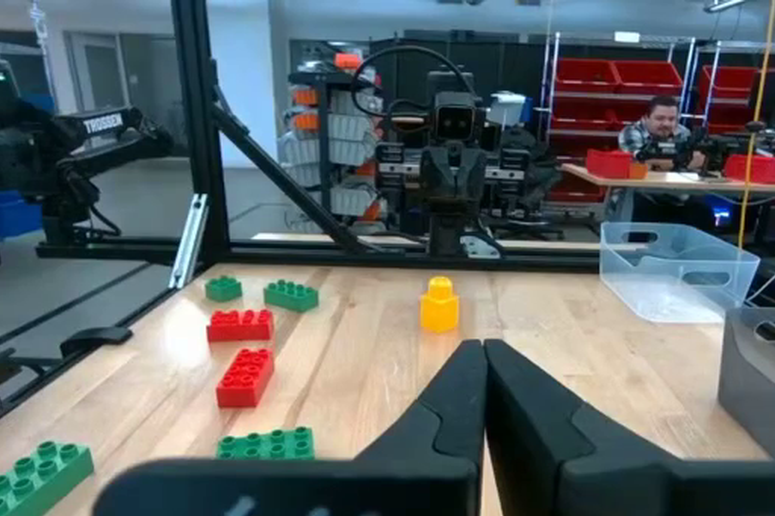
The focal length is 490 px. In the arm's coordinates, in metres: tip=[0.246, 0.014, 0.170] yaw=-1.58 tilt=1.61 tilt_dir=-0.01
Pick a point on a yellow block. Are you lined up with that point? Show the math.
Yellow block: pixel (438, 301)
Going straight down, the gripper lands: below the image
Error right in the image ≈ -0.001 m
Error up in the image ≈ 0.409 m
Image right, in the arm's axes = (cos(yaw), sin(yaw)) = (cos(-1.58), sin(-1.58)) = (-0.009, -1.000)
Image up, in the arm's axes = (-sin(yaw), cos(yaw)) = (1.000, -0.009)
Move = error right · image right + error up · image up = -0.001 · (-0.009, -1.000) + 0.409 · (1.000, -0.009) = (0.409, -0.003) m
Goal = tip + move = (0.246, 0.014) + (0.409, -0.003) = (0.655, 0.011) m
Distance to move = √(0.409² + (-0.003)²) = 0.409 m
Lined up (within 0.02 m)? 0.409 ≥ 0.02, so no
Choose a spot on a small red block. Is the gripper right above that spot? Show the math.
Small red block: pixel (250, 371)
Going straight down, the gripper lands: below the image
Error right in the image ≈ -0.164 m
Error up in the image ≈ 0.275 m
Image right, in the arm's axes = (cos(yaw), sin(yaw)) = (cos(-1.58), sin(-1.58)) = (-0.009, -1.000)
Image up, in the arm's axes = (-sin(yaw), cos(yaw)) = (1.000, -0.009)
Move = error right · image right + error up · image up = -0.164 · (-0.009, -1.000) + 0.275 · (1.000, -0.009) = (0.276, 0.162) m
Goal = tip + move = (0.246, 0.014) + (0.276, 0.162) = (0.522, 0.176) m
Distance to move = √(0.276² + 0.162²) = 0.320 m
Lined up (within 0.02 m)? 0.320 ≥ 0.02, so no
